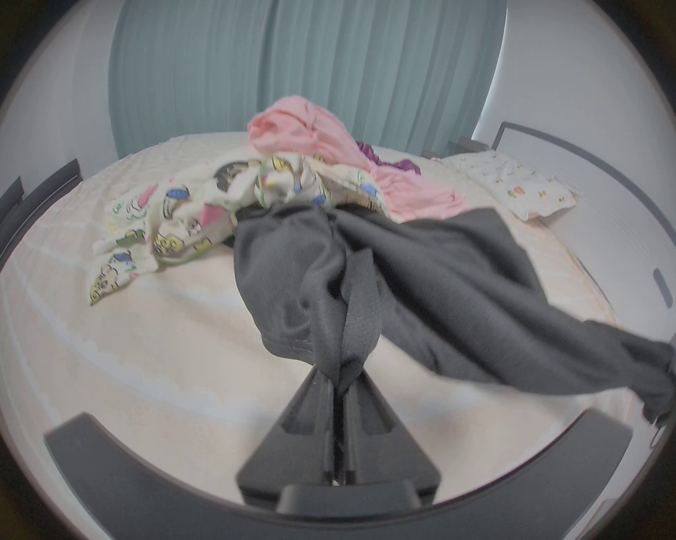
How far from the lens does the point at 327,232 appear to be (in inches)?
5.29

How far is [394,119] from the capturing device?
3.407 feet

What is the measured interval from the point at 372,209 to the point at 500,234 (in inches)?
4.81

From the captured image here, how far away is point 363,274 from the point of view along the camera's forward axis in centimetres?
11.6

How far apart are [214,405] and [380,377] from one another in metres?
0.100

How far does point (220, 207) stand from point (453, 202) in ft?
0.912

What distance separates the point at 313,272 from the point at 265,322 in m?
0.043

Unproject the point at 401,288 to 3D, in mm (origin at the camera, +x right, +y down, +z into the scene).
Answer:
(44, 13, 120)

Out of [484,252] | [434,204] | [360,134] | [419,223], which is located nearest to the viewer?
[484,252]

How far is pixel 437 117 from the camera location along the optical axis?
1.007 m

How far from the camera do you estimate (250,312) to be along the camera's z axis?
114mm

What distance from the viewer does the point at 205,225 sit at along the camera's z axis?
120mm

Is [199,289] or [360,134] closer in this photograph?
[199,289]

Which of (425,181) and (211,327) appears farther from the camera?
(425,181)

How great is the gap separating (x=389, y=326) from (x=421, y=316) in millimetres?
23

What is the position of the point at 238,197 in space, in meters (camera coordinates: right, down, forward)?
(-0.079, -0.058, 0.129)

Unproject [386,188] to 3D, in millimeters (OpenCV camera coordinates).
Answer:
(75, -124, 259)

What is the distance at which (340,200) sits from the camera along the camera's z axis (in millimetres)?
180

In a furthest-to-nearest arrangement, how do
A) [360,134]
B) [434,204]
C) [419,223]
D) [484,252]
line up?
[360,134]
[434,204]
[419,223]
[484,252]

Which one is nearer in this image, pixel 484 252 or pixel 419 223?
pixel 484 252

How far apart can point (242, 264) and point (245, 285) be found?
0.021m

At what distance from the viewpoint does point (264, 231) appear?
0.450ft

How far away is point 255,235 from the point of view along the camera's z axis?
136 mm
